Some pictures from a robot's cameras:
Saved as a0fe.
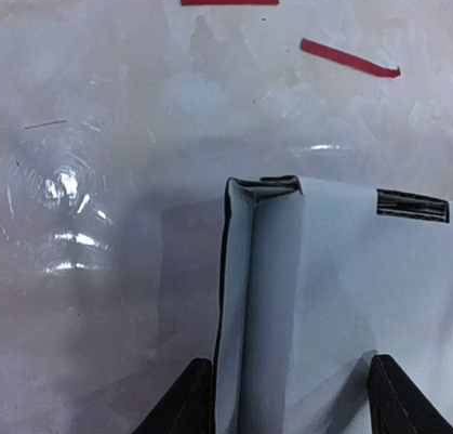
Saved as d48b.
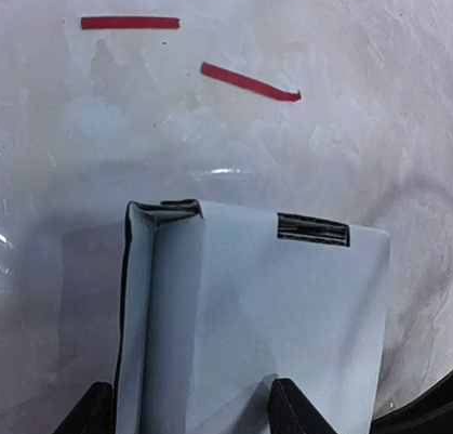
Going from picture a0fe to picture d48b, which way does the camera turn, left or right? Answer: Right
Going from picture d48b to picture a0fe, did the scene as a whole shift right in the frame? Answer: Yes
